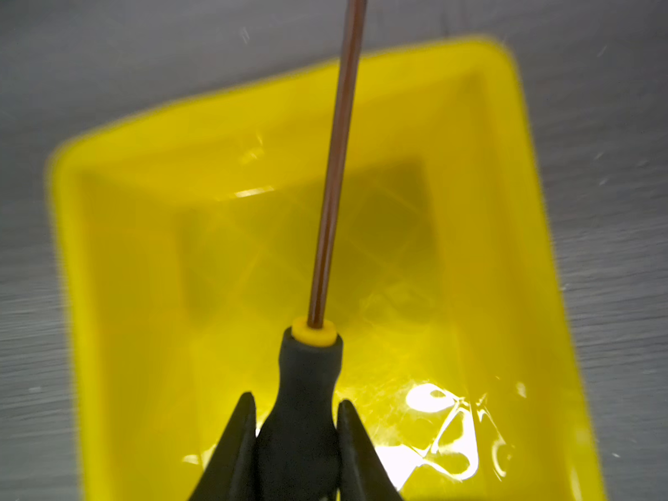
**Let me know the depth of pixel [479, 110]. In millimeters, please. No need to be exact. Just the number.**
103

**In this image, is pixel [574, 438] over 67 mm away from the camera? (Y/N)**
Y

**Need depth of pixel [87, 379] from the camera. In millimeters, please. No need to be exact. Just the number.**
100

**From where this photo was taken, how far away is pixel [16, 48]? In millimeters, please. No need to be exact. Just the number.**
190

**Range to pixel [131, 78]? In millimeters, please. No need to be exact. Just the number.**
183

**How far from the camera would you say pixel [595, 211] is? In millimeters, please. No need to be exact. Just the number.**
162

